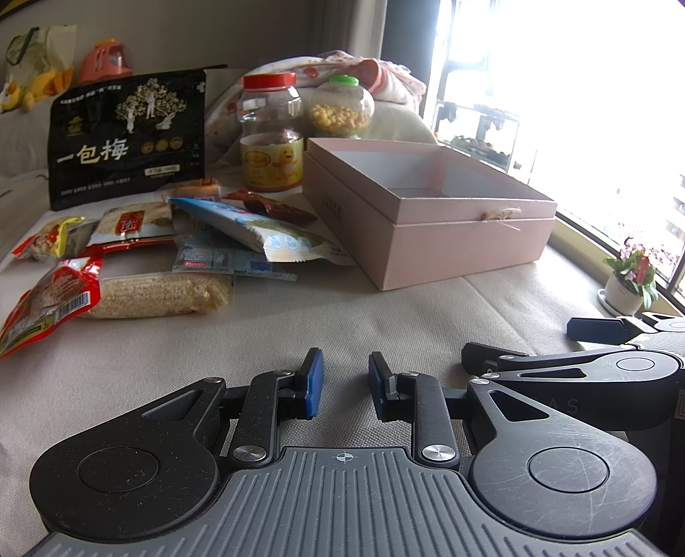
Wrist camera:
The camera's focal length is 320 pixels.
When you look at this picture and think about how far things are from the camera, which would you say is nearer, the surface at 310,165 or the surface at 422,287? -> surface at 422,287
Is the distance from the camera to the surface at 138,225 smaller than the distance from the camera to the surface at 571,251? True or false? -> true
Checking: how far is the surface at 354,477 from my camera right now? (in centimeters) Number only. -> 5.4
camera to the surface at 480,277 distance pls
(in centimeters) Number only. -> 25.4
